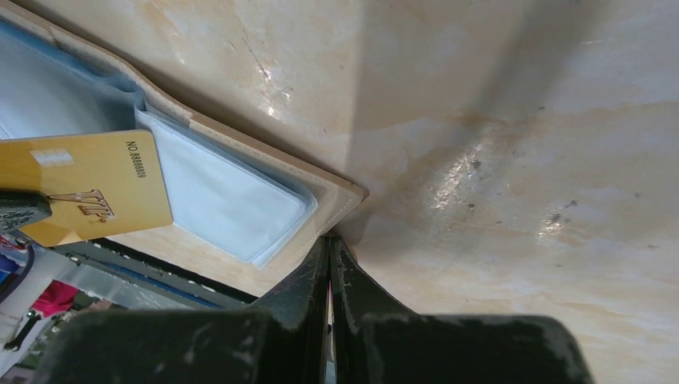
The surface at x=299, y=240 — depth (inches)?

6.2 inches

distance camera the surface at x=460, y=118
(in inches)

3.1 inches

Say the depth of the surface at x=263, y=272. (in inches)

8.9 inches

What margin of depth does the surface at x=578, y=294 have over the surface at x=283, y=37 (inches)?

1.8 inches

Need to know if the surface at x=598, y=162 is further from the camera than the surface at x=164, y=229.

no

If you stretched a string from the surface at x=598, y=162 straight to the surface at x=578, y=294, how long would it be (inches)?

2.7 inches

